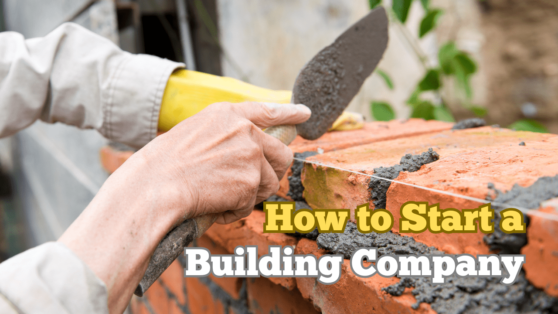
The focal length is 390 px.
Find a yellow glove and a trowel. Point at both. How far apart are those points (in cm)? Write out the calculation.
Yellow glove: pixel (207, 93), depth: about 31.3 cm
Trowel: pixel (311, 91), depth: about 30.3 cm
Difference in the image plane: about 8.1 cm
Depth difference = 31.3 - 30.3 = 1.0 cm
Total distance = sqrt(difference in the image plane^2 + depth difference^2) = sqrt(8.1^2 + 1.0^2) = 8.2 cm
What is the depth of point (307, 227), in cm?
25.5
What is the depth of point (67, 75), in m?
0.338
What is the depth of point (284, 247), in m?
0.261
